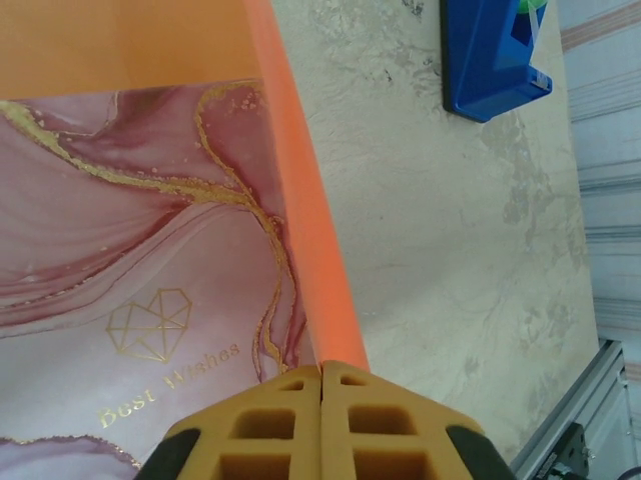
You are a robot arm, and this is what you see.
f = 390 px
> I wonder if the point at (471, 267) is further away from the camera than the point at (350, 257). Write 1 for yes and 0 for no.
1
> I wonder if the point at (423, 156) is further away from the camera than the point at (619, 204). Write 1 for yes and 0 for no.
0
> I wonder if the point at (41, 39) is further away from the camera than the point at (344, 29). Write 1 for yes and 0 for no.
0
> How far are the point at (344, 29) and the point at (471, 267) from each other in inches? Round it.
9 in
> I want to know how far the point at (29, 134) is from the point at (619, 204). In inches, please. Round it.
28 in
